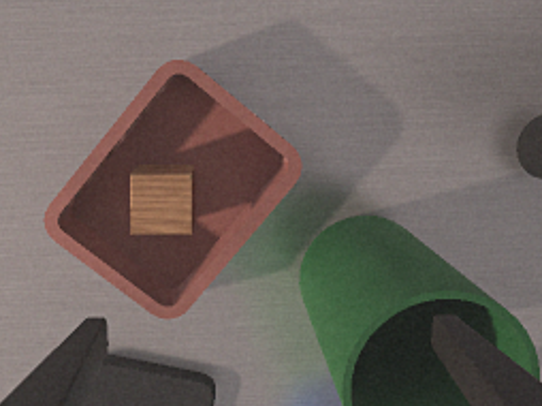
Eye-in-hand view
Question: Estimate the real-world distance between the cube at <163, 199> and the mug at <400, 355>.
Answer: ~14.7 cm

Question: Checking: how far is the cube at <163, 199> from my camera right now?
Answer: Its depth is about 24.7 cm.

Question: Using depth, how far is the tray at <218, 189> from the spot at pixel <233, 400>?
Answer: I'd say 12.6 cm.

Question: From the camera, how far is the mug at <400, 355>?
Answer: Maybe 28.3 cm.

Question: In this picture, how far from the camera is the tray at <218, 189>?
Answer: Depth: 27.9 cm.

